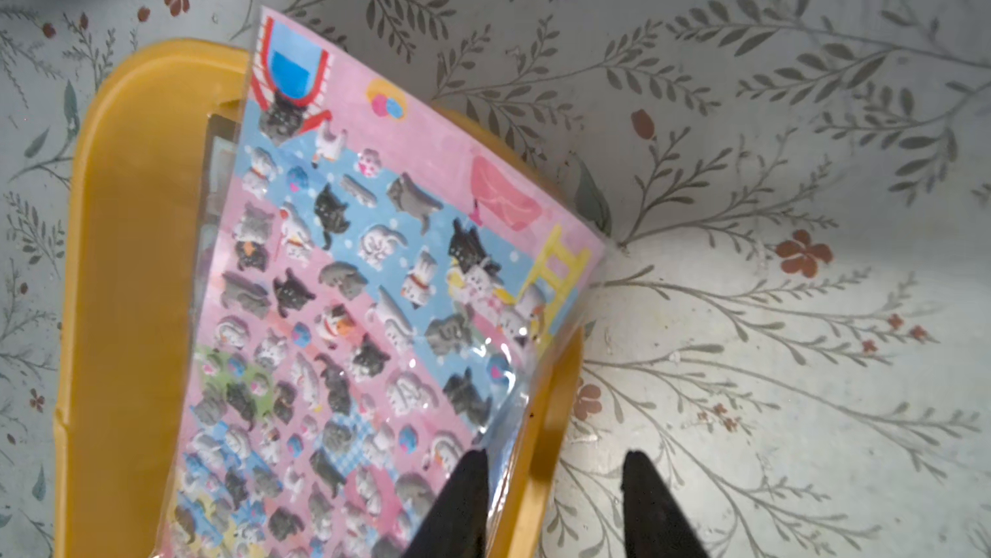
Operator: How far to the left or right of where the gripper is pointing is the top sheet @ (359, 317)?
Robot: Left: 2 inches
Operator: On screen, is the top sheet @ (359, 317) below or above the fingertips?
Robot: Above
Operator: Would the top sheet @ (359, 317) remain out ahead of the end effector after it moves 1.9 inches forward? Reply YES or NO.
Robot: NO
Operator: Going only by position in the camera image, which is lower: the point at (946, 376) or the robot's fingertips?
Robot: The robot's fingertips
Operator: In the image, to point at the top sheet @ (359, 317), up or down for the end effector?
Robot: Up
